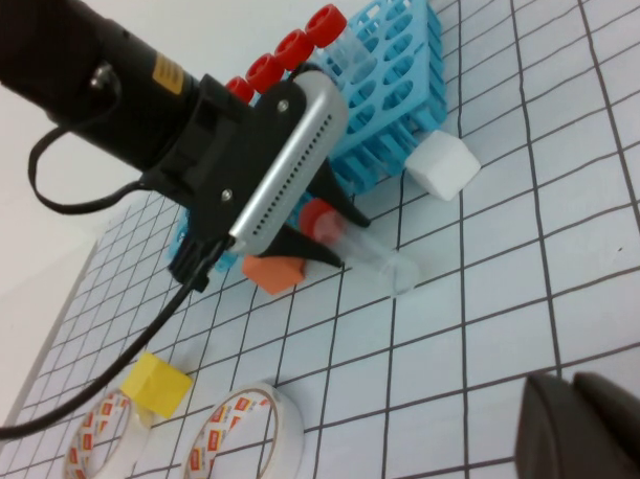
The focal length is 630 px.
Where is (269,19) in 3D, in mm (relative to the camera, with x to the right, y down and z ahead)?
(-51, -223, 644)

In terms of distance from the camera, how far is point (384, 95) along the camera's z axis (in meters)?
0.440

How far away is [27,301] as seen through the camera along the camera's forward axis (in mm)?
935

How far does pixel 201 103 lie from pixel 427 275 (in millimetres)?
173

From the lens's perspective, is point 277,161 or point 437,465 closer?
point 277,161

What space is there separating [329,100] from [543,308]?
5.94 inches

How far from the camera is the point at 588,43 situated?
16.00 inches

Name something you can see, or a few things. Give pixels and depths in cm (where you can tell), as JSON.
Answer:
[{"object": "white block", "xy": [443, 166], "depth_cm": 39.4}, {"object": "orange block", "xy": [274, 271], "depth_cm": 45.4}, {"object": "rack", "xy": [399, 80], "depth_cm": 43.9}, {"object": "test tube", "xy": [362, 255]}]

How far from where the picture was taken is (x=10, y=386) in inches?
30.01

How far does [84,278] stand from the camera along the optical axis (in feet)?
2.699

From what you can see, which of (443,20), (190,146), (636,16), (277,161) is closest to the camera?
(277,161)

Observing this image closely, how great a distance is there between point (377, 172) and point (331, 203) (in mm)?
143

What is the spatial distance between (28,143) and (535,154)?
2.201ft

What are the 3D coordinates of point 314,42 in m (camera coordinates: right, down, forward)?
(-0.004, -0.143, 0.461)

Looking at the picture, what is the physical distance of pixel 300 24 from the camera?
0.645m

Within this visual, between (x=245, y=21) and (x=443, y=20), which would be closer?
(x=443, y=20)

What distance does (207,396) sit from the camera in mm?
455

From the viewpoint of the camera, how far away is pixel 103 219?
90.6 cm
